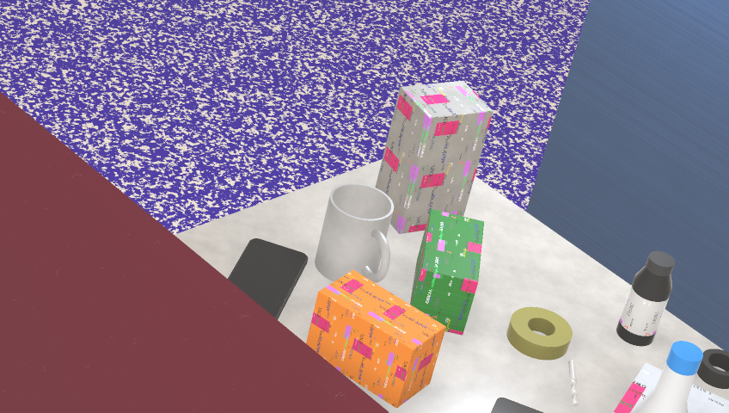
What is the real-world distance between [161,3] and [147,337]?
275.5 cm

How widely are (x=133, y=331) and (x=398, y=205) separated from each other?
3.183 feet

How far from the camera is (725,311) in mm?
2427

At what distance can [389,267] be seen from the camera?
1976 mm

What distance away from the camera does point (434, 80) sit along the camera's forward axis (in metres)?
3.813

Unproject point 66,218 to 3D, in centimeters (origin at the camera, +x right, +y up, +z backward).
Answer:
(-19.9, -0.8, -119.2)

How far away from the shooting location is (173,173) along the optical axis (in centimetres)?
331.5

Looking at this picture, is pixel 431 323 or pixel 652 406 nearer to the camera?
pixel 652 406

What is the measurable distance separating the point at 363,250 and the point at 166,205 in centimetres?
128.1

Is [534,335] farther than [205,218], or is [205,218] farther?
[205,218]

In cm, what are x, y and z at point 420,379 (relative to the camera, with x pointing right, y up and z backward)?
(5.9, -18.2, -187.5)

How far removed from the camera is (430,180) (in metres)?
2.099

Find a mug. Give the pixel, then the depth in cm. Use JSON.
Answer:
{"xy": [355, 233], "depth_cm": 198.1}

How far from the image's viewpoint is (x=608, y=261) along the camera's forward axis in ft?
8.373

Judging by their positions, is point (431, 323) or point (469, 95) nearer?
point (431, 323)

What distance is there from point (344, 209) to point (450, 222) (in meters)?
0.122

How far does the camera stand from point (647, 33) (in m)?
2.393

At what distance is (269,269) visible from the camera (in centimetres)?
200.1
